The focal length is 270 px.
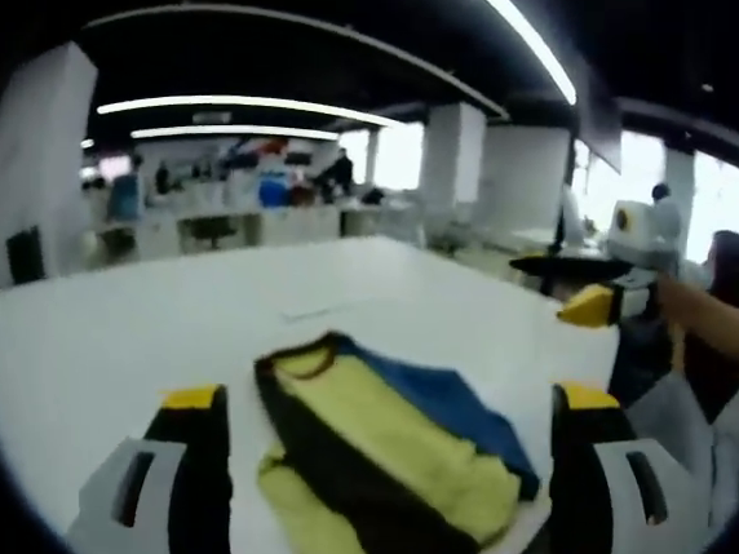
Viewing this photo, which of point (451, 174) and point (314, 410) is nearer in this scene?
point (314, 410)

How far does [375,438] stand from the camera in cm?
28.3

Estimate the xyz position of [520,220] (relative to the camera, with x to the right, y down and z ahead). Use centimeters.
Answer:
(287.7, -109.3, 465.2)

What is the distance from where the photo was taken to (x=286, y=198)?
97.75 inches

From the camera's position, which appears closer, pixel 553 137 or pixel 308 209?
pixel 308 209

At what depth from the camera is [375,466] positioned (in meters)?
0.243

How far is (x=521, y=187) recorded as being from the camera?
4.494 meters

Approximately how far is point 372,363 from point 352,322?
16.6 cm

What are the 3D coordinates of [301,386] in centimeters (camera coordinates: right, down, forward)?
(-10.1, 16.1, 37.5)

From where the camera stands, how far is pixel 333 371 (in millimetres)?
423

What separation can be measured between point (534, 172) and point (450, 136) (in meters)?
1.777

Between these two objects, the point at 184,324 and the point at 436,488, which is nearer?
the point at 436,488

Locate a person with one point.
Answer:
(720, 319)

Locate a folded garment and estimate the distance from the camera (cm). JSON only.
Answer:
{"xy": [390, 461], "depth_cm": 25.1}

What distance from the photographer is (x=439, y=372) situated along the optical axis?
40.3cm

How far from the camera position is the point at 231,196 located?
85.66 inches

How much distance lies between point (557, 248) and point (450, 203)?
3.789 meters

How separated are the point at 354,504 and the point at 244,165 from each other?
666.3cm

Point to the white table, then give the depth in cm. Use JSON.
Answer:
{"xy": [158, 319], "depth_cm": 48.1}

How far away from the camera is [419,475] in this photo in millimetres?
234
